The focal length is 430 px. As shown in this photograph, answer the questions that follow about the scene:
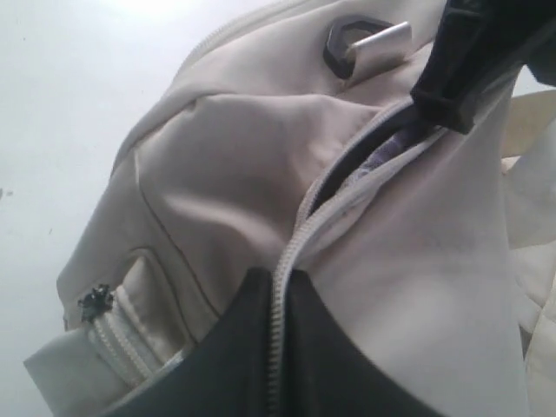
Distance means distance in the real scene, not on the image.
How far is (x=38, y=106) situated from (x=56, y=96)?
0.016 m

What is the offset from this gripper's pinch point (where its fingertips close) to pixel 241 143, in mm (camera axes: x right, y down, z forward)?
(-11, -47, 16)

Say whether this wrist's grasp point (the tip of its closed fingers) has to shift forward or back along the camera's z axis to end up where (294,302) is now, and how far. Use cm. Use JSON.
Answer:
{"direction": "back", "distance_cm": 2.3}

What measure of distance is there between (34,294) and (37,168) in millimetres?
97

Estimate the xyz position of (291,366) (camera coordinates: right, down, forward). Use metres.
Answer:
(0.003, 0.032, 0.078)

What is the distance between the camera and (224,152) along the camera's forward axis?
135mm

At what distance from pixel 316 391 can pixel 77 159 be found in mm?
322

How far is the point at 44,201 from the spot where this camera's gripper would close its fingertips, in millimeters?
262

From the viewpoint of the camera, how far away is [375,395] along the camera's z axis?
0.214 feet

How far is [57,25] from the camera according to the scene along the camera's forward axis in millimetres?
389

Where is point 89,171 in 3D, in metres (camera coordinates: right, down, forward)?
(-0.145, -0.015, 0.335)

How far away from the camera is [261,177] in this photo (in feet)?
0.453

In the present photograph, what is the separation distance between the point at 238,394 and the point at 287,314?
3.1 centimetres

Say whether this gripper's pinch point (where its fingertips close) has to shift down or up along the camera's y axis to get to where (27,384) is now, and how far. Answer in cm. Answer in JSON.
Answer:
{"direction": "down", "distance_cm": 8.6}

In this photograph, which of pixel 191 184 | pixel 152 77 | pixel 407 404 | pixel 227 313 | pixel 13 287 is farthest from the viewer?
pixel 152 77

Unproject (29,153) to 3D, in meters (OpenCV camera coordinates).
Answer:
(-0.190, -0.028, 0.332)

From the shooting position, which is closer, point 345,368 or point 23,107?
point 345,368

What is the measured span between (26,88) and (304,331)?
1.184 feet

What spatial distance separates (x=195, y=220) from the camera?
0.129m

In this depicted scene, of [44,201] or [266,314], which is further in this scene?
[44,201]

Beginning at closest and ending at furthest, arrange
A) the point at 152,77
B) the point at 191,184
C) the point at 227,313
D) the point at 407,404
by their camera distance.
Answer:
the point at 407,404
the point at 227,313
the point at 191,184
the point at 152,77

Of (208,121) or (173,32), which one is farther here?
(173,32)

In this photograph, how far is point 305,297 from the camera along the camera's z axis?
10.0 centimetres

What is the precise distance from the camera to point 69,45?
1.257ft

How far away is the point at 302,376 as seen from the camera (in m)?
0.070

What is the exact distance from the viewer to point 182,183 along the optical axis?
13.2cm

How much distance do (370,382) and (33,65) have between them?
395 millimetres
